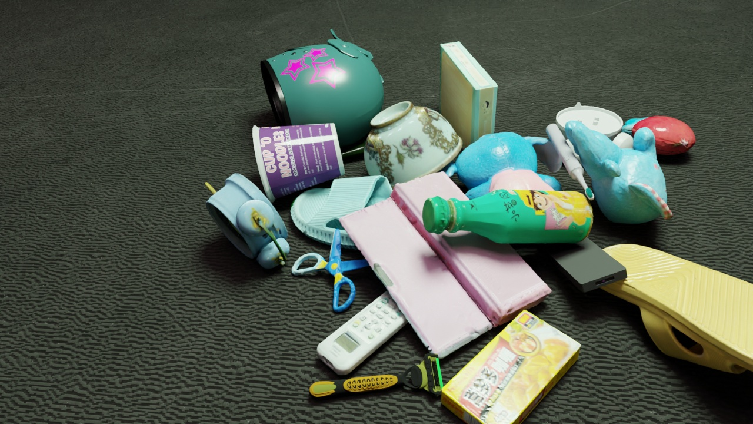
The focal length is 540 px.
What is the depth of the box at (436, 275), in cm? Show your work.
Opposite edges: (397, 184), (494, 326)
Actual span parallel to the image plane: about 21.8 cm
Span in the image = sqrt((494 - 397)^2 + (326 - 184)^2) = 172 px
Distance = focal length * actual span / span in the image = 540 * 21.8 / 172 = 68.4 cm
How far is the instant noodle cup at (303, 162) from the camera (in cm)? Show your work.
Opposite edges: (256, 161), (342, 161)
Actual span parallel to the image plane: about 13.6 cm
Span in the image = 342 - 256 = 86 px
Distance = focal length * actual span / span in the image = 540 * 13.6 / 86 = 85.4 cm
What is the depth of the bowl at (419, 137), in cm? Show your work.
Opposite edges: (364, 144), (462, 144)
Actual span parallel to the image plane: about 15.4 cm
Span in the image = 462 - 364 = 98 px
Distance = focal length * actual span / span in the image = 540 * 15.4 / 98 = 84.9 cm
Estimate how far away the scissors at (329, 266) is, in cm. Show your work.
Opposite edges: (298, 257), (351, 304)
Actual span parallel to the image plane: about 9.3 cm
Span in the image = sqrt((351 - 298)^2 + (304 - 257)^2) = 71 px
Distance = focal length * actual span / span in the image = 540 * 9.3 / 71 = 70.7 cm
